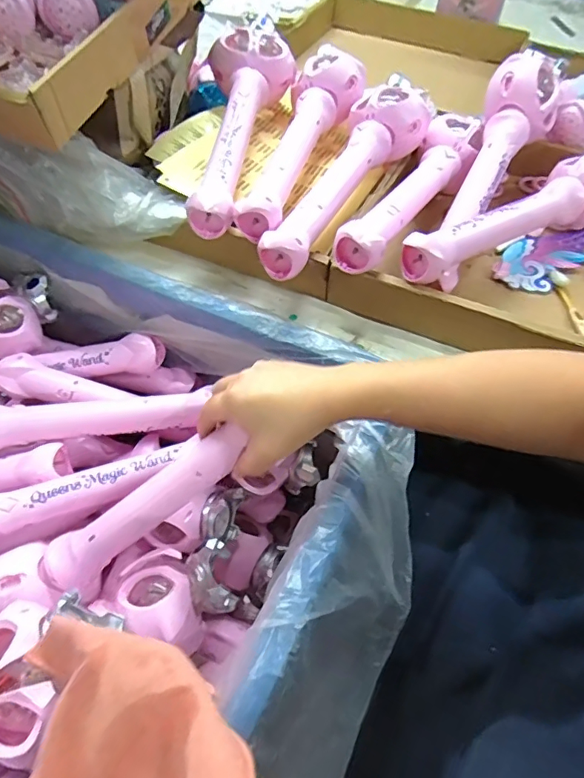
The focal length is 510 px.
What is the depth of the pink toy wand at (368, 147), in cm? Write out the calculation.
Opposite edges: (418, 88), (266, 273)
True span ~ 27.1 cm
Apparent span = sqrt((418 - 266)**2 + (273 - 88)**2) = 239 px
Depth = focal length * true span / apparent span = 510 * 27.1 / 239 = 57.8 cm
